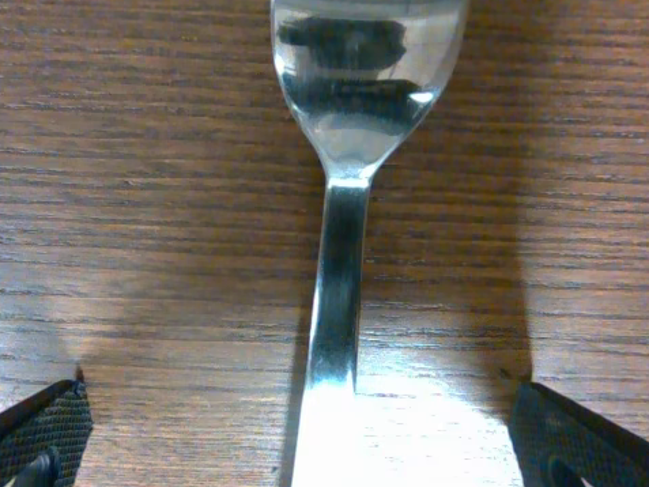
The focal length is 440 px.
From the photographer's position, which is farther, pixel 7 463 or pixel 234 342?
pixel 234 342

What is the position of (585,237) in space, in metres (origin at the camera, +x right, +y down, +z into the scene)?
(0.051, -0.001, 0.089)

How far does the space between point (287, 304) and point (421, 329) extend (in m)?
0.028

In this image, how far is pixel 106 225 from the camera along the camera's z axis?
0.083 metres

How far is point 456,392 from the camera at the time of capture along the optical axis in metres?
0.098

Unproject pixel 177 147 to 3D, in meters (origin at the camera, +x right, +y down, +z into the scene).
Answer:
(-0.027, -0.018, 0.080)

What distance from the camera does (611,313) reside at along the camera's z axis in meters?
0.094

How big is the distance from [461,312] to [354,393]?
0.029m

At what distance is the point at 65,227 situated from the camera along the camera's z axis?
83mm

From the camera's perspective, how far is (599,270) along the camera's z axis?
9.1cm

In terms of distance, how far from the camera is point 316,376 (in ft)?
0.305

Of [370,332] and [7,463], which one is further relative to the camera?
[370,332]

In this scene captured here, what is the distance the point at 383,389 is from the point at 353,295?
2.5 centimetres

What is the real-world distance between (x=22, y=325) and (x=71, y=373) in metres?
0.014

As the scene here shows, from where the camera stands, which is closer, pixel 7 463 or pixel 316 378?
pixel 7 463

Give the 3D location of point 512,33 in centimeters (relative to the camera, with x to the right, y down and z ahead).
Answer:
(3.2, -3.6, 7.7)

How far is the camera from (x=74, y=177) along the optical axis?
0.263 ft

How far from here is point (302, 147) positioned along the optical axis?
81 millimetres

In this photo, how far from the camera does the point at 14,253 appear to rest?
0.274 feet

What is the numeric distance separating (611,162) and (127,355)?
4.06 inches

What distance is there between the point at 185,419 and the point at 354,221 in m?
0.059
